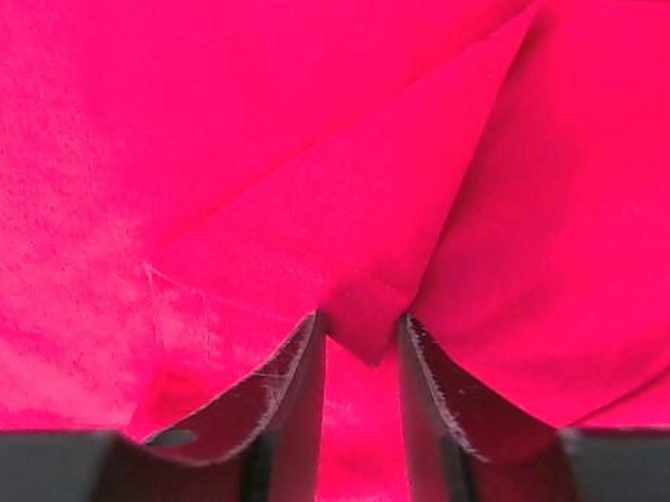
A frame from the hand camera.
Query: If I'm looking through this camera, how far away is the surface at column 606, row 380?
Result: 13.5 centimeters
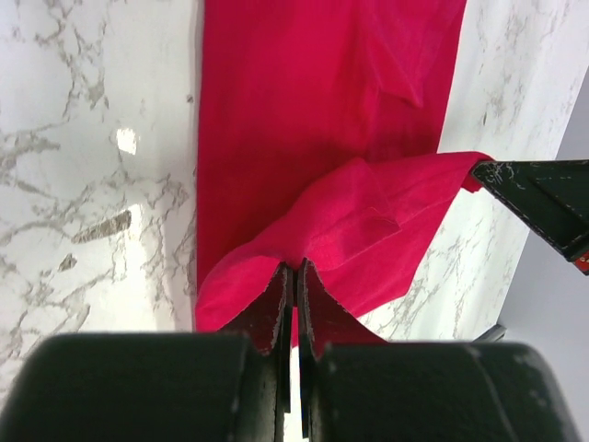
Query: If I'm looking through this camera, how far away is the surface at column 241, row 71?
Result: 17.6 centimeters
